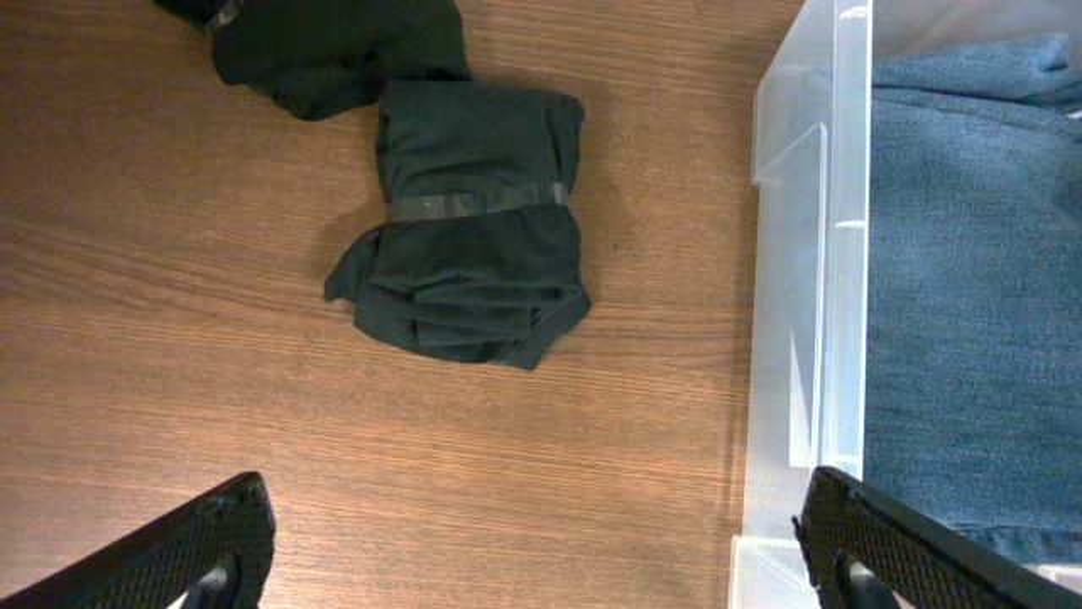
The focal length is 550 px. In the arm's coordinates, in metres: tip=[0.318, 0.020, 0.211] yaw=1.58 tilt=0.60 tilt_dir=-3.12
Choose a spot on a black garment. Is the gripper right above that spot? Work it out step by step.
Black garment: pixel (460, 279)
Spot straight below the gripper: (543, 420)
Gap right in the picture ≈ -0.043 m
Gap up in the picture ≈ 0.074 m
Picture right, in the arm's axes = (cos(yaw), sin(yaw)) = (cos(1.58), sin(1.58)) = (-0.009, 1.000)
Picture up, in the arm's axes = (-sin(yaw), cos(yaw)) = (-1.000, -0.009)
Move = gap right × picture right + gap up × picture up = -0.043 × (-0.009, 1.000) + 0.074 × (-1.000, -0.009) = (-0.074, -0.044) m
Target = tip + move = (0.318, 0.020) + (-0.074, -0.044) = (0.244, -0.024) m
Distance to move = √((-0.074)² + (-0.044)²) = 0.086 m
Lined up (within 0.02 m)? 0.086 ≥ 0.02, so no
